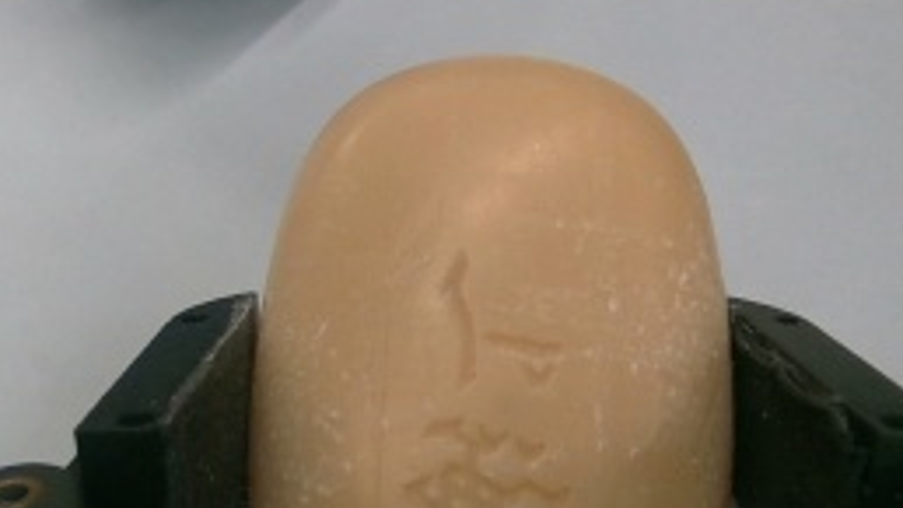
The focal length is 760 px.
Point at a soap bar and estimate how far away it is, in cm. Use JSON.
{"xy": [491, 401], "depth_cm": 8.2}
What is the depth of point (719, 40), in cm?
22.1
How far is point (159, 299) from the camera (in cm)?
19.9
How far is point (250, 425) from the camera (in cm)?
9.6
